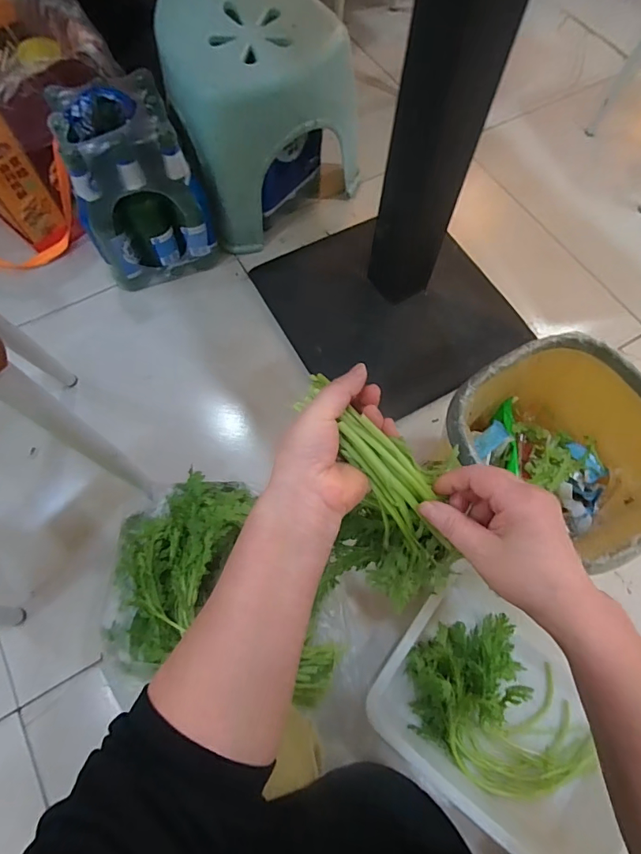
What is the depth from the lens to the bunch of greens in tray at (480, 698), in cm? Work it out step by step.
Edges: (439, 624), (575, 779)
True size across the line of sight ~ 26.8 cm
Size in pixels = sqrt((575 - 439)**2 + (779 - 624)**2) = 206 px
Focal length ~ 450 px
Depth = focal length * true size / size in pixels = 450 * 26.8 / 206 = 58.5 cm
